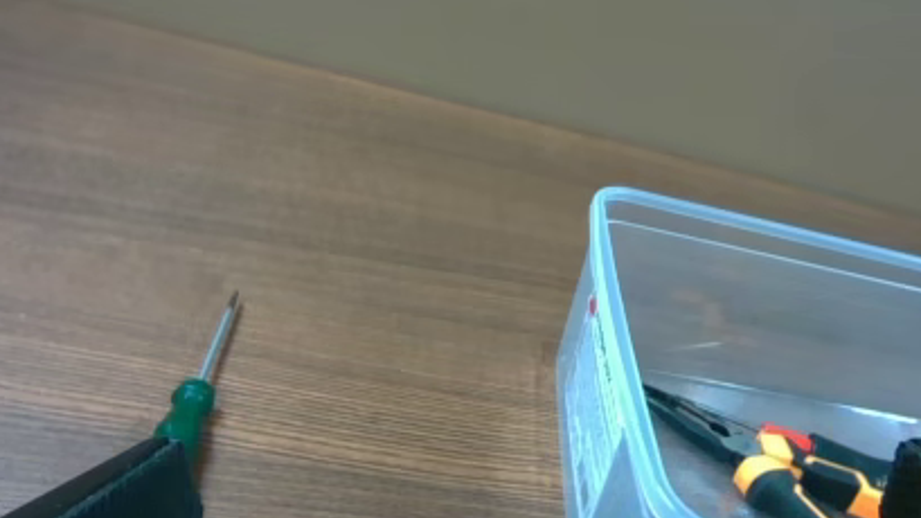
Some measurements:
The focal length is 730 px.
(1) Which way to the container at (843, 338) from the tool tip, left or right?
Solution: Right
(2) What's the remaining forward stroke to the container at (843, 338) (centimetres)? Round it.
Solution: ~25 centimetres
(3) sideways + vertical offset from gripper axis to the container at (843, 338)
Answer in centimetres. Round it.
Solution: Right: 16 centimetres; down: 16 centimetres
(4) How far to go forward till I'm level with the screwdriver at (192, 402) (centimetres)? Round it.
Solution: ~15 centimetres
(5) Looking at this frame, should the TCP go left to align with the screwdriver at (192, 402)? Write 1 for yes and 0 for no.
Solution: 1
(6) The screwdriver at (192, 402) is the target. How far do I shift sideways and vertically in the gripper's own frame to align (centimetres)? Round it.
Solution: Left: 13 centimetres; down: 11 centimetres
